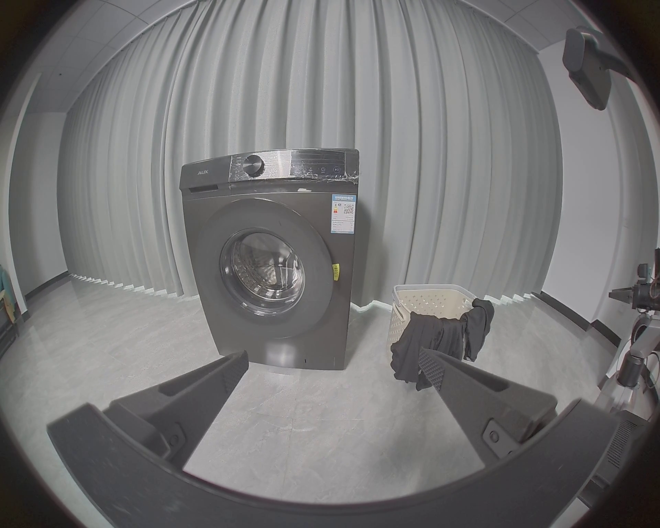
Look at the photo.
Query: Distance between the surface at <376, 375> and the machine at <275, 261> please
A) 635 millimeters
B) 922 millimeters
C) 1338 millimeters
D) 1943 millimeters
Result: A)
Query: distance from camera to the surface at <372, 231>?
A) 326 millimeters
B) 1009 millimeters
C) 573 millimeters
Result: B)
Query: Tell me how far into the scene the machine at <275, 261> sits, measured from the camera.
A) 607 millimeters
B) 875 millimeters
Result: A)
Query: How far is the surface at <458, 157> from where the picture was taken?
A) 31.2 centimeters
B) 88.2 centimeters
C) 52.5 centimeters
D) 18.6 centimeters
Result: B)
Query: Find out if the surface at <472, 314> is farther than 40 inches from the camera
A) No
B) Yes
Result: A)
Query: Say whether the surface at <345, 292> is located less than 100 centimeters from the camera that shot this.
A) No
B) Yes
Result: B)
